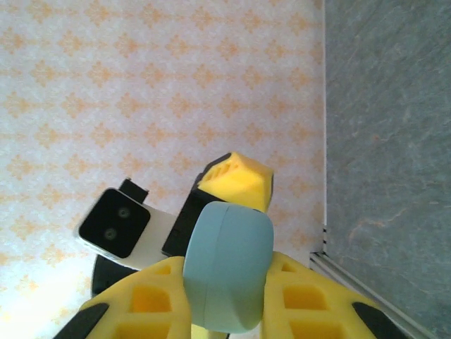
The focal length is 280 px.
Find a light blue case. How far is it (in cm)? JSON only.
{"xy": [229, 253], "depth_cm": 8.0}
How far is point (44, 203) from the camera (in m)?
0.646
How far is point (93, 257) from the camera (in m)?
0.668
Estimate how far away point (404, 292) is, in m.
0.421
